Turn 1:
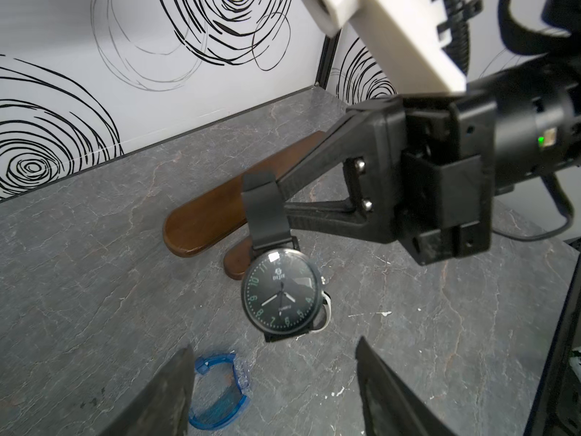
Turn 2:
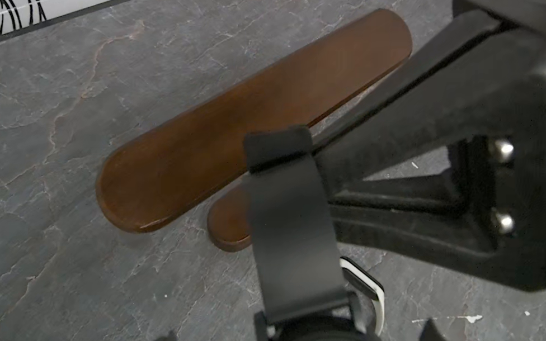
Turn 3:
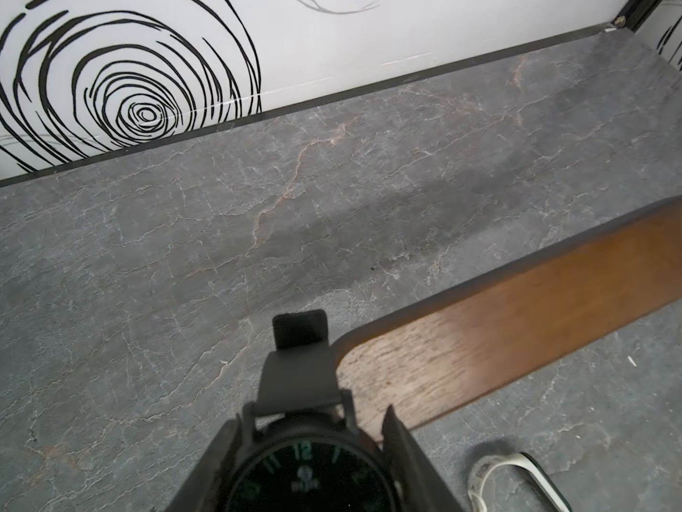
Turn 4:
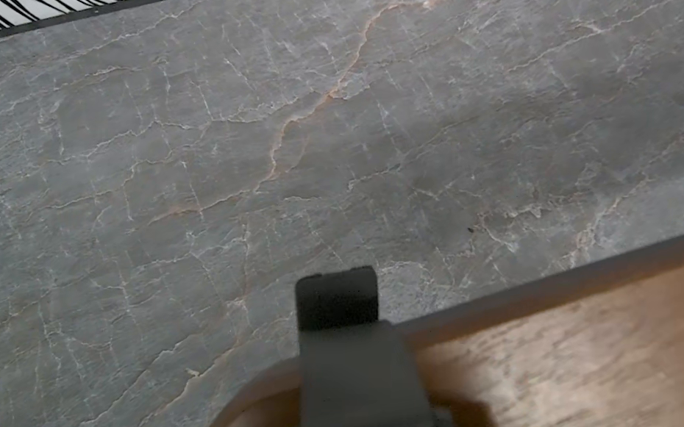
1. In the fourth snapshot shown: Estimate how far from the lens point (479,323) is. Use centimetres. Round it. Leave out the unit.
10
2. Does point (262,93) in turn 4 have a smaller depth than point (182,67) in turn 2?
yes
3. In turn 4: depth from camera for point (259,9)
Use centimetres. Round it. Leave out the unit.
37
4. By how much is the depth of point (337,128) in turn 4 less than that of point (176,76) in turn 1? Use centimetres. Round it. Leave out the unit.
17
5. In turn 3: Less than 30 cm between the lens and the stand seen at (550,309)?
yes
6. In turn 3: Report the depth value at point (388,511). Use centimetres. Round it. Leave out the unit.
7
